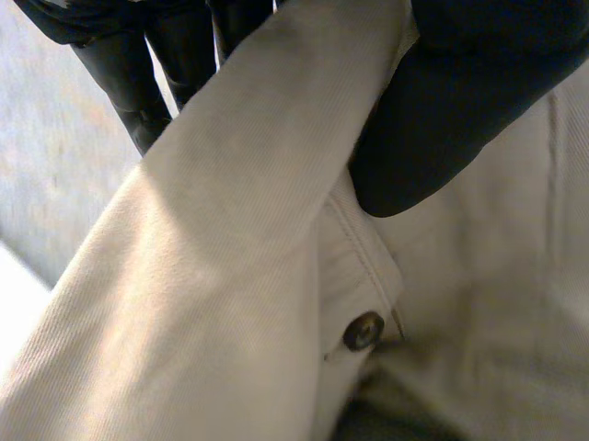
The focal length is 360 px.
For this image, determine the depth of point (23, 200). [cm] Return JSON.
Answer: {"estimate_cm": 50.9}
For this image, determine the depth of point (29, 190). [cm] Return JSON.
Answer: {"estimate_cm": 51.0}
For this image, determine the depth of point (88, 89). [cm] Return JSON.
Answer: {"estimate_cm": 52.2}
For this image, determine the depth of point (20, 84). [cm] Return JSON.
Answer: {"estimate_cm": 52.3}
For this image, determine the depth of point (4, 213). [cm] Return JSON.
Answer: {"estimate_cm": 50.7}
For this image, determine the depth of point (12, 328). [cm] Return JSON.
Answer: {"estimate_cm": 40.6}
